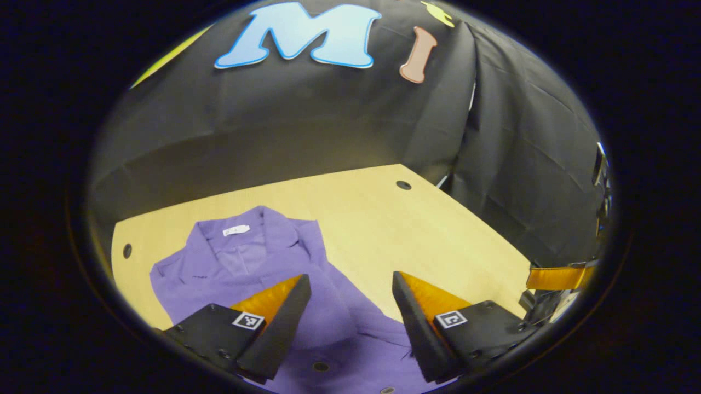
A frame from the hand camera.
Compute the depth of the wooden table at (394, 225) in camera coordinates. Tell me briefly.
Its depth is about 37.5 centimeters.
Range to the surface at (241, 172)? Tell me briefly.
Around 36.9 centimeters.
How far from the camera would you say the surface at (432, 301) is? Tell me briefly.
The depth is 8.3 centimeters.
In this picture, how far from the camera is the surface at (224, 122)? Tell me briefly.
Looks like 25.9 centimeters.
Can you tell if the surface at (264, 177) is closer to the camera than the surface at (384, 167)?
yes
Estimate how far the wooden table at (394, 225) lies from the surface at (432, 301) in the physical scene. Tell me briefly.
About 29.6 centimeters.
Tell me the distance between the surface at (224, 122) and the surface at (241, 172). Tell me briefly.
It comes to 15.2 centimeters.
